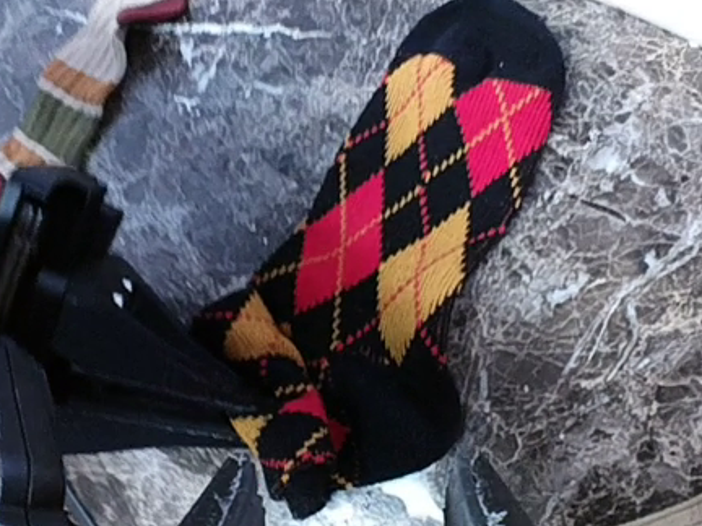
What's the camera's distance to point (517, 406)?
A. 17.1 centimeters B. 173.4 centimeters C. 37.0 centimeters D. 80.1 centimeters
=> A
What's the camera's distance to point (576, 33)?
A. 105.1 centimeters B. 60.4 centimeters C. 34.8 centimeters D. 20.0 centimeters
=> D
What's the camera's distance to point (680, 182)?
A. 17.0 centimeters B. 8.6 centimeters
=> A
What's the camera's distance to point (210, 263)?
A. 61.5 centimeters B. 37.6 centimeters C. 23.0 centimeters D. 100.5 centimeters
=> C
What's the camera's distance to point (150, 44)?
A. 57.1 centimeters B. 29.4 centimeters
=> B
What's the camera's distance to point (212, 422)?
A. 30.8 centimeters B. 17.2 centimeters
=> B
